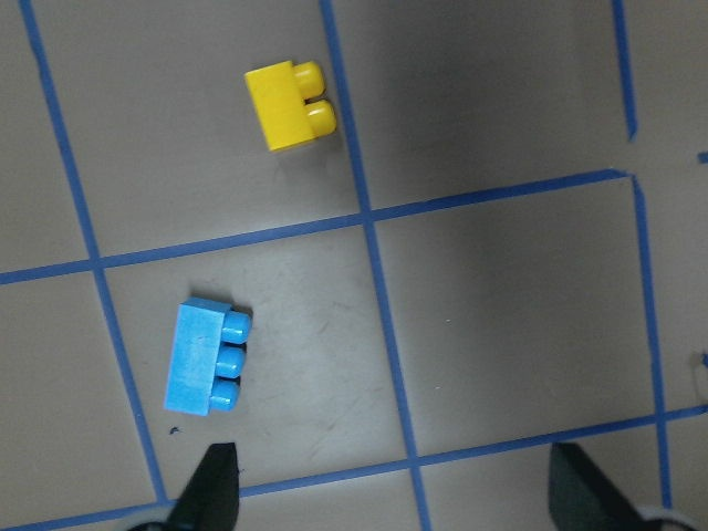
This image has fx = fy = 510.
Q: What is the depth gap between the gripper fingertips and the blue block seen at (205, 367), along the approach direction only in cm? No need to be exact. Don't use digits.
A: Twenty-seven centimetres.
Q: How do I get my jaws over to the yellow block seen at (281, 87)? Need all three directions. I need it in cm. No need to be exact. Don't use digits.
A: Left by seven centimetres, then up by seventeen centimetres, then forward by twenty-six centimetres.
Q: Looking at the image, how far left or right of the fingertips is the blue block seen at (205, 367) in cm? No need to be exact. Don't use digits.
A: Left by fourteen centimetres.
